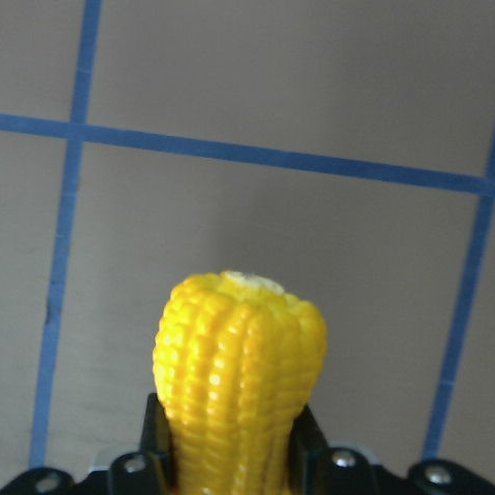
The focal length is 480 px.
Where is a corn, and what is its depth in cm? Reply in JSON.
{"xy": [239, 351], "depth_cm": 12.7}
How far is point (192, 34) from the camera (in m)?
0.263
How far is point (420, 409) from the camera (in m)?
0.283
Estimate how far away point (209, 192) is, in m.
0.274
